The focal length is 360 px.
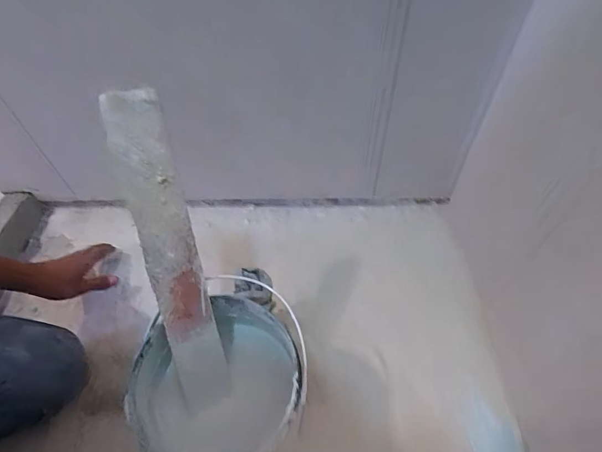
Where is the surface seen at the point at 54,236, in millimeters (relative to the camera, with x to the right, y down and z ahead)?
(-500, 21, 732)

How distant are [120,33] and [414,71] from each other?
1.201ft

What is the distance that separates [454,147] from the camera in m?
0.62

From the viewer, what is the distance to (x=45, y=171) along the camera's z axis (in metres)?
0.68

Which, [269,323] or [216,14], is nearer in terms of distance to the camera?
[216,14]

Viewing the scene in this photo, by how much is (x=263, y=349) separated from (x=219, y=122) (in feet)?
1.15

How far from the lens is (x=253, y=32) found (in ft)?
1.11

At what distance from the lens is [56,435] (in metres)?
0.48

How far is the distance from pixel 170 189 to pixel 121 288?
1.178 feet

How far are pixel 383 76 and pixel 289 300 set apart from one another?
382 mm

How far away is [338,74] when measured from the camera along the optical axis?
411mm

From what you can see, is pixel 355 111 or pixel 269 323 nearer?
pixel 269 323

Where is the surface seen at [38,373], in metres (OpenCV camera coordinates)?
(-0.325, 0.182, 0.446)

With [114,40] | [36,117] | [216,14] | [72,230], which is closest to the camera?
[216,14]

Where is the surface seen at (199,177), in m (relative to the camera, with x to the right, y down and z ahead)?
(-0.199, -0.094, 0.709)

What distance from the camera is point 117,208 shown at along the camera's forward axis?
766mm

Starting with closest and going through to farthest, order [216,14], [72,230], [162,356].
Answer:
[216,14] → [162,356] → [72,230]

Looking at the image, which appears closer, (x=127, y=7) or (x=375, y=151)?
(x=127, y=7)

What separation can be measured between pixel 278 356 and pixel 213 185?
1.309ft

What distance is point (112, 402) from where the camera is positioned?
53.8cm

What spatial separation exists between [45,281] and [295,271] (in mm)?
383

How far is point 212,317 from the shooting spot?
0.40 metres

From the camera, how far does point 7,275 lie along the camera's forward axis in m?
0.48
